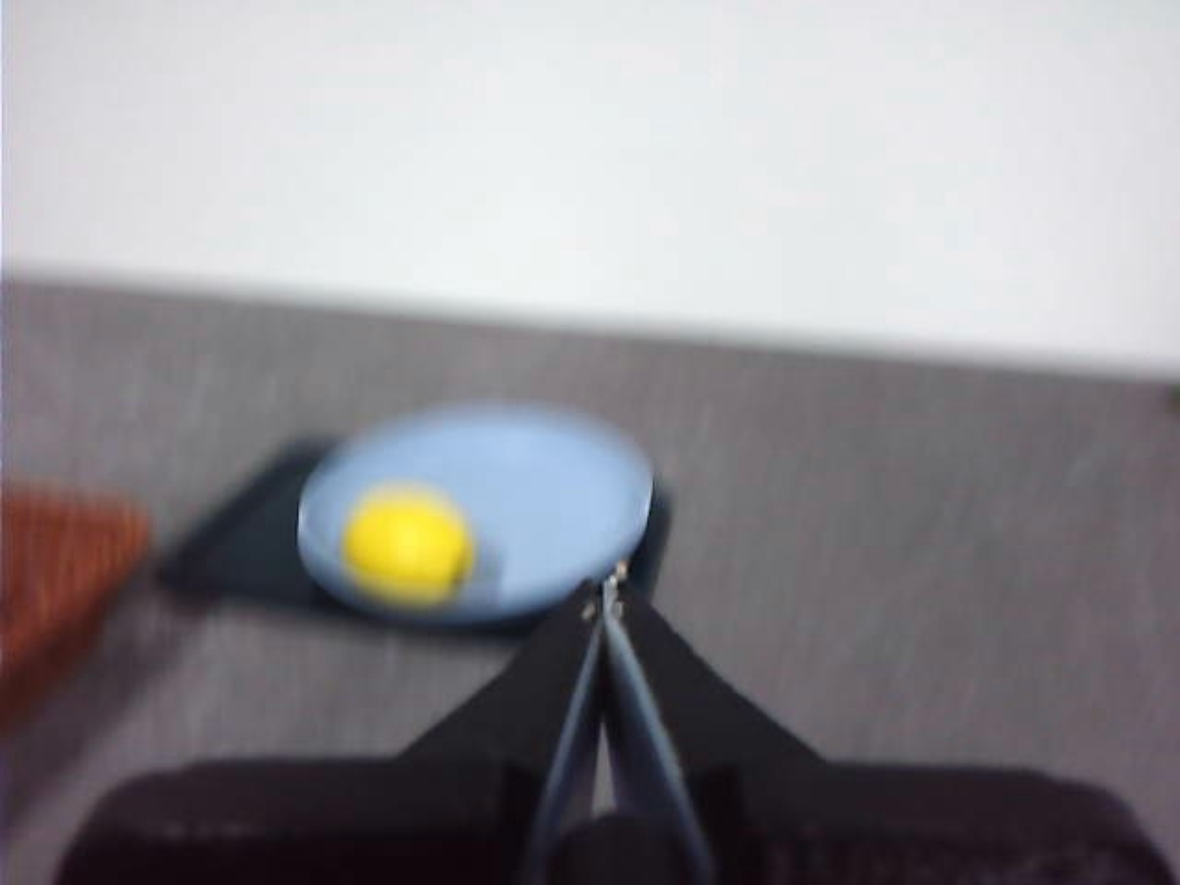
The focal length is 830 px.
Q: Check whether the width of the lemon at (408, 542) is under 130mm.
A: yes
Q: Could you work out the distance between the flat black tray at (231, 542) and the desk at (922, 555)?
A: Somewhere around 401mm.
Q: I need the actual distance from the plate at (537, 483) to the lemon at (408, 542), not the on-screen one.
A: They're about 130mm apart.
